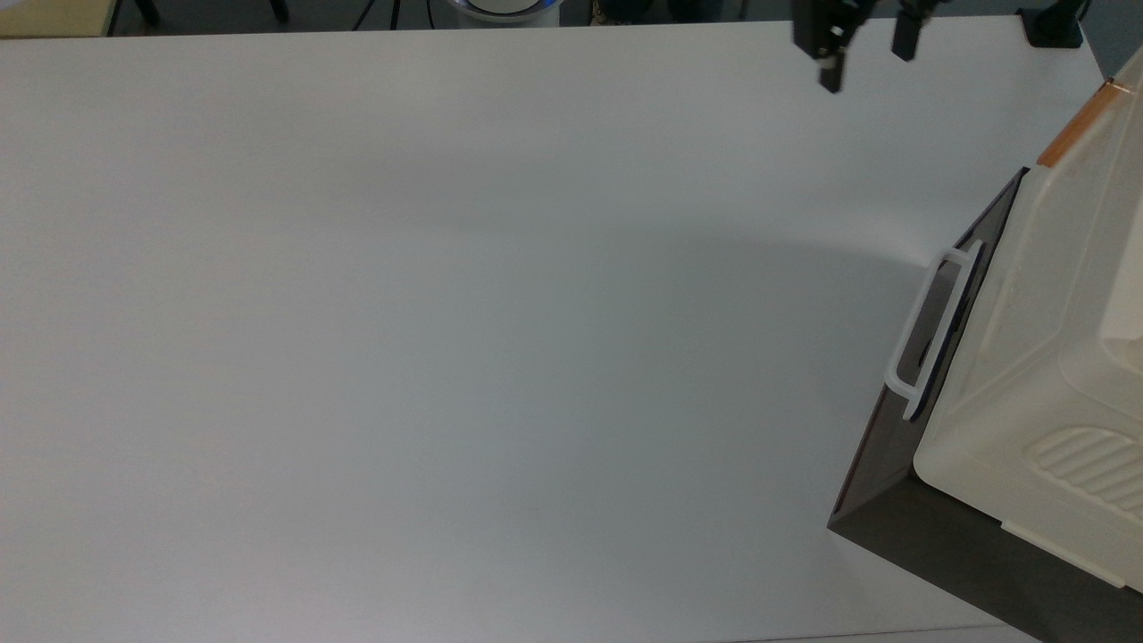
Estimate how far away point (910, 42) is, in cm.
62.8
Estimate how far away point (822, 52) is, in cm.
59.3
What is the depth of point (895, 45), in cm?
64.6
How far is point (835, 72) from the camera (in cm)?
61.7
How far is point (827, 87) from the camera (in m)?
0.629
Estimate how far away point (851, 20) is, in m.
0.577
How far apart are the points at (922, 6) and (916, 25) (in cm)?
1.6
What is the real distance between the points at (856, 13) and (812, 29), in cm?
3.5
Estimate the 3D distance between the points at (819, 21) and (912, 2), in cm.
8.8
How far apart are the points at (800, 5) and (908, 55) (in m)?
0.124
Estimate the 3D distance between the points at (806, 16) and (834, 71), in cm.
6.4
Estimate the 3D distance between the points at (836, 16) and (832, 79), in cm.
5.1
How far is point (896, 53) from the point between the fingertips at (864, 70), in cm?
3.2
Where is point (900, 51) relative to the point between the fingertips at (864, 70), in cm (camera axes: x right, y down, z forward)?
2.9, -1.5, -0.1
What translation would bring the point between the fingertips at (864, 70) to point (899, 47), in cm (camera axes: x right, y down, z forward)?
2.8, -1.8, -0.1
